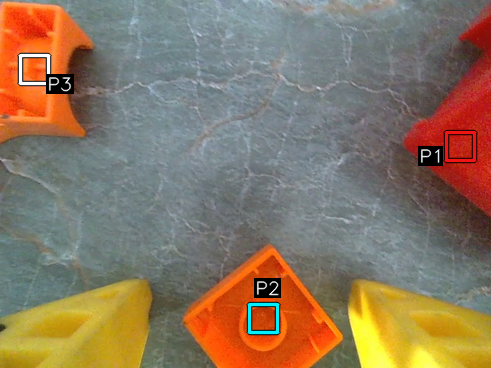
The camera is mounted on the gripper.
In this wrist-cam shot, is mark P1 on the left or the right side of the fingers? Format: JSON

{"estimate": "right"}

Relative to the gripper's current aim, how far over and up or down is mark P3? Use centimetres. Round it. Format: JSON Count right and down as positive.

{"right_cm": -6, "down_cm": -6}

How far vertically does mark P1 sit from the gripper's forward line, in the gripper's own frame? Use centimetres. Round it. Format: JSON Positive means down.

{"down_cm": -5}

